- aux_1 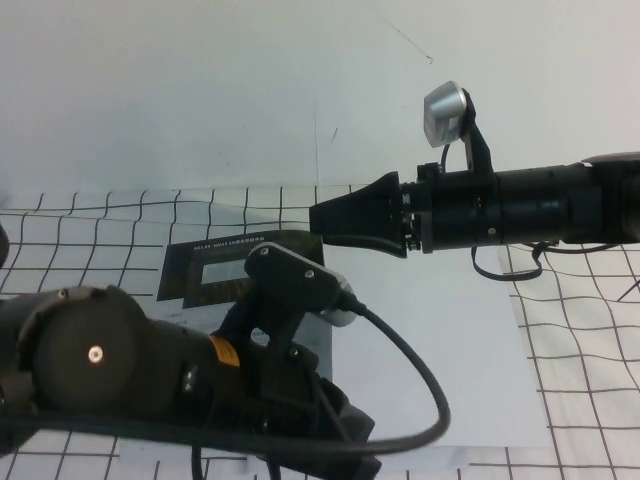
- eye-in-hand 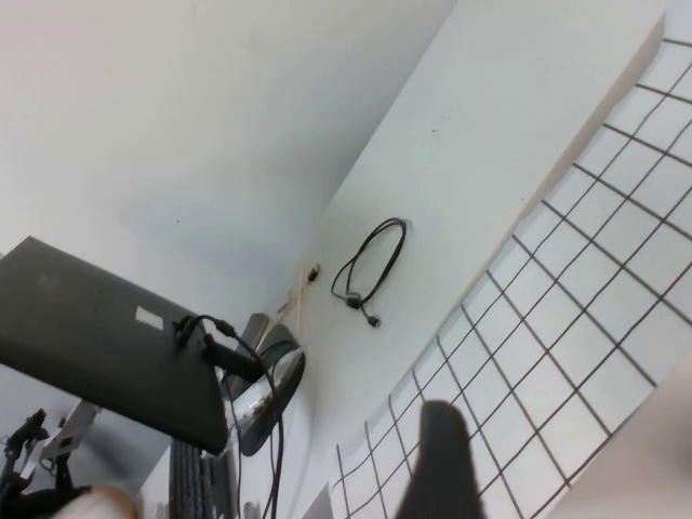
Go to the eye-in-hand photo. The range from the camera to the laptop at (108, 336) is 77.5 cm.
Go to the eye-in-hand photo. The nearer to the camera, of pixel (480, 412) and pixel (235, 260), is pixel (480, 412).
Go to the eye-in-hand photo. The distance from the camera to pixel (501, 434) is 47.2 cm.
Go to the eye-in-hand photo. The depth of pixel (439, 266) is 67.6 cm.
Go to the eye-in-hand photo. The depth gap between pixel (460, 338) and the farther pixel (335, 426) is 12.5 cm.
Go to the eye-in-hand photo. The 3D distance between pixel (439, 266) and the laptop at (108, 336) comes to 39.6 cm.
